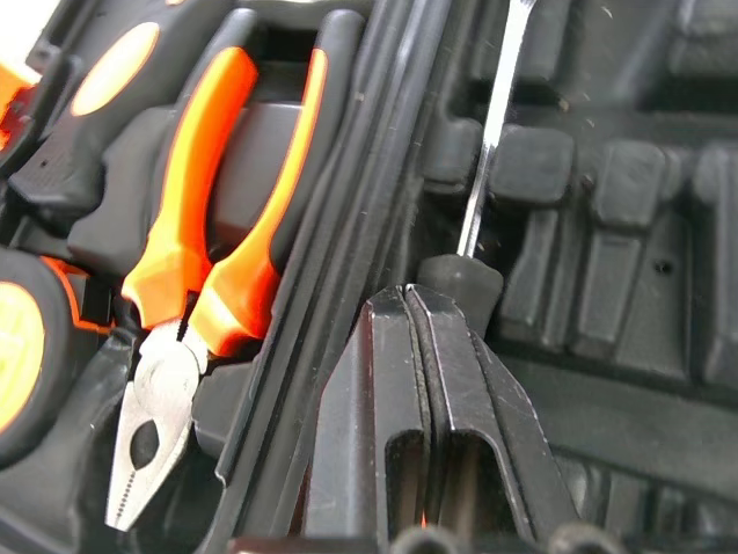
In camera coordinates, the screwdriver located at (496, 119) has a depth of 11.8 centimetres.
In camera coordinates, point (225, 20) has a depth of 14.5 centimetres.
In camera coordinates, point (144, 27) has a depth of 15.0 centimetres.
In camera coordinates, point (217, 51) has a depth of 13.6 centimetres.
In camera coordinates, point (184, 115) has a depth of 13.1 centimetres.
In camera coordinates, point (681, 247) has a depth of 9.6 centimetres.
